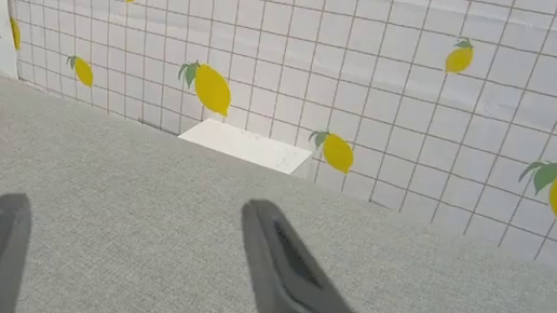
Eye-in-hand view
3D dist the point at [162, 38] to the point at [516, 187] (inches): 25
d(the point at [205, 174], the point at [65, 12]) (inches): 34
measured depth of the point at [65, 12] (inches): 44
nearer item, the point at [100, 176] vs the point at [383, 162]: point at [100, 176]
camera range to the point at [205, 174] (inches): 17
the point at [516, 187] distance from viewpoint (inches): 35
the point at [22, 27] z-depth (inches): 47
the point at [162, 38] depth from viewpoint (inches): 41
